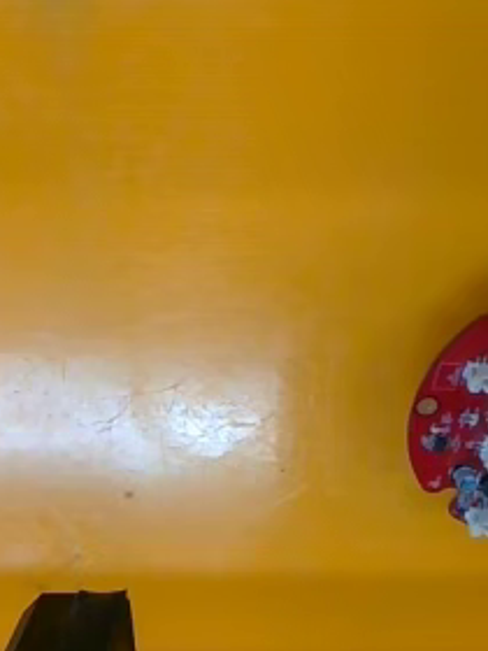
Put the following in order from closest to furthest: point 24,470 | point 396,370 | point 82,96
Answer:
1. point 82,96
2. point 396,370
3. point 24,470

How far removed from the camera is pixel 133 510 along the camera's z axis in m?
0.326

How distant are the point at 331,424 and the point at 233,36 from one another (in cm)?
12.9

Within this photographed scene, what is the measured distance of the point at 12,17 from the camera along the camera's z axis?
241mm

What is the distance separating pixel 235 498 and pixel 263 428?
1.19 inches

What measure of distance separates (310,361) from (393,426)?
1.43 inches

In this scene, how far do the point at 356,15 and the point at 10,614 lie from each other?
0.815ft

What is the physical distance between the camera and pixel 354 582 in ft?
1.101

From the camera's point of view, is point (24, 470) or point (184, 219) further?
point (24, 470)

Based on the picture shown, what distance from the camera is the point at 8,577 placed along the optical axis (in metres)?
0.347

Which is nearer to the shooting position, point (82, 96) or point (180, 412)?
point (82, 96)

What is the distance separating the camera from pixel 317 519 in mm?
322

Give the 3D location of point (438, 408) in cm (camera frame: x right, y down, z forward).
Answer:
(5.8, 2.4, 27.6)

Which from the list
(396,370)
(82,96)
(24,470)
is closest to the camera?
(82,96)

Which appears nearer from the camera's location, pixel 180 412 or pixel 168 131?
pixel 168 131

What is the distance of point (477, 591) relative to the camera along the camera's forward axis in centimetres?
33.4

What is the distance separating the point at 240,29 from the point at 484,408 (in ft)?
0.435

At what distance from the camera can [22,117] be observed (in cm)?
25.5

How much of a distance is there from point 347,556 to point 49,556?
0.103m

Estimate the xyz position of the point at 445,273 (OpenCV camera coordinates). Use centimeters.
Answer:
(6.0, -1.5, 26.9)

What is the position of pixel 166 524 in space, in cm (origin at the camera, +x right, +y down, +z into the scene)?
(-2.5, 6.6, 32.8)

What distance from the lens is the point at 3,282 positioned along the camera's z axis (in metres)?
0.284

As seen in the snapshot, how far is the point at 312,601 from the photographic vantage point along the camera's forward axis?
0.342m
